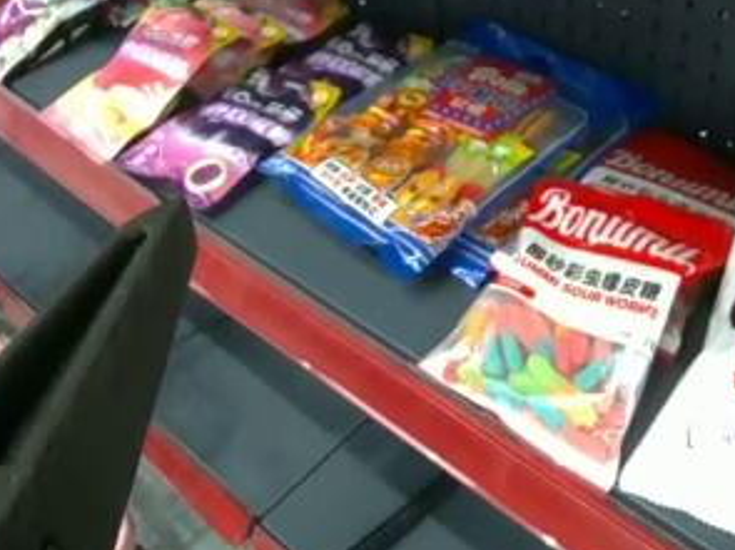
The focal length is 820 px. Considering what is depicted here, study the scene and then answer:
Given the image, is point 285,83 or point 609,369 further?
point 285,83

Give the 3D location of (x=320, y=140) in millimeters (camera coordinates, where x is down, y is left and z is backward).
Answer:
(-95, 31, -581)

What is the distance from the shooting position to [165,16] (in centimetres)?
73.3

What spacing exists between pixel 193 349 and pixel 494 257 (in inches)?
24.15

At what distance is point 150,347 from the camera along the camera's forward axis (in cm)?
11.2

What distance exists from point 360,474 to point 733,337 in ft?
1.769

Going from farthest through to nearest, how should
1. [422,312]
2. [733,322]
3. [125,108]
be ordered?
[125,108] → [422,312] → [733,322]

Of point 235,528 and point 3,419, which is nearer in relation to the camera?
point 3,419

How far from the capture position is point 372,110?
23.51 inches

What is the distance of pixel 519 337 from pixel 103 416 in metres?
0.369

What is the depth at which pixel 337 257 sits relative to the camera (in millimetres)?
538

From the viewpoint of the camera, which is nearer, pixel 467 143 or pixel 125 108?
pixel 467 143

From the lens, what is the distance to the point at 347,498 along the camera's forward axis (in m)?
0.860

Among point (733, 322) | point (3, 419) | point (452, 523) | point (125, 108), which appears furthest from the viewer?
point (452, 523)

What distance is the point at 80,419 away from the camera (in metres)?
0.091

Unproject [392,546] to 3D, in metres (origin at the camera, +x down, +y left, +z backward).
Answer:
(0.270, -0.027, -0.820)

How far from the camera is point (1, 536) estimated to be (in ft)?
0.248

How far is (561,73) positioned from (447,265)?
19.3 cm

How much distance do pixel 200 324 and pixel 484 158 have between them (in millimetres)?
593

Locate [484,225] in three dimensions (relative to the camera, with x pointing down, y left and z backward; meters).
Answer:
(-0.032, -0.076, -0.521)

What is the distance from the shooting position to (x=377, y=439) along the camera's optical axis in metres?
0.896

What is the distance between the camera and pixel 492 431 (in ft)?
1.428

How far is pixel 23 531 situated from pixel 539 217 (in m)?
0.433
